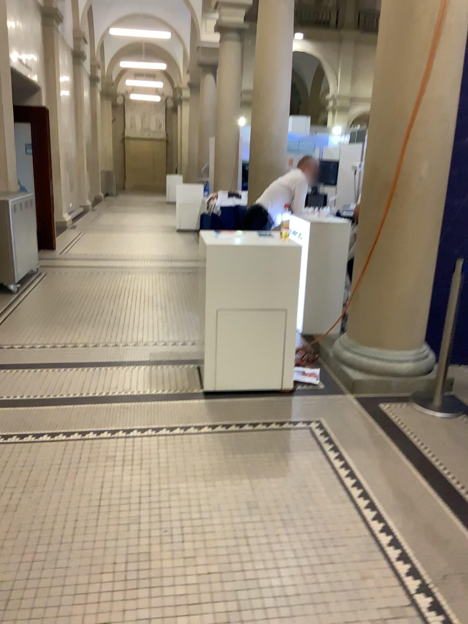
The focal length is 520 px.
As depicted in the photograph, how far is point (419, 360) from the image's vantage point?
363 cm

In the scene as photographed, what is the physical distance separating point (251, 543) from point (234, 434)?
34.8 inches

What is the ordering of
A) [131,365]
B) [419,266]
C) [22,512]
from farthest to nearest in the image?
[131,365] → [419,266] → [22,512]

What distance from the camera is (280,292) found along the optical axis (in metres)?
3.26

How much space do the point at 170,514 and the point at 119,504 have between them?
236 mm

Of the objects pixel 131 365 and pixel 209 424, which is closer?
pixel 209 424

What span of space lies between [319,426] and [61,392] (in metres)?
1.65

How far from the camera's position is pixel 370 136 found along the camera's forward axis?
130 inches

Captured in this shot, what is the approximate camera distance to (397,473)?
8.59 ft

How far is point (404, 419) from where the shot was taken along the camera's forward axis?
3.16 m

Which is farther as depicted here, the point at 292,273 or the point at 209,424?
the point at 292,273

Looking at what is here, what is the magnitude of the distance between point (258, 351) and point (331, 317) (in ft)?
4.65

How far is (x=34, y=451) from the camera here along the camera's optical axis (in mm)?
2676

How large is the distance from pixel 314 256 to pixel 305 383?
4.10ft

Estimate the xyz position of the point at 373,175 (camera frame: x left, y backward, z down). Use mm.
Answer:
(-896, -3336, -830)

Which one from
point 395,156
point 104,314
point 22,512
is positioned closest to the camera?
point 22,512

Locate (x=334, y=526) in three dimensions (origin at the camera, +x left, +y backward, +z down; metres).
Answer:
(-0.43, -2.21, 0.94)

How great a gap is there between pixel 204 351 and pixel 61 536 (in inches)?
57.9

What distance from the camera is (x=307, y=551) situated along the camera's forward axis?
2.05 meters

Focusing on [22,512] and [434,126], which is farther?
[434,126]

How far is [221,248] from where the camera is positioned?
10.4 ft

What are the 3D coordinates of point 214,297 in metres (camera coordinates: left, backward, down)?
(0.11, -3.20, -0.05)

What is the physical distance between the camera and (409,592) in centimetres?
186
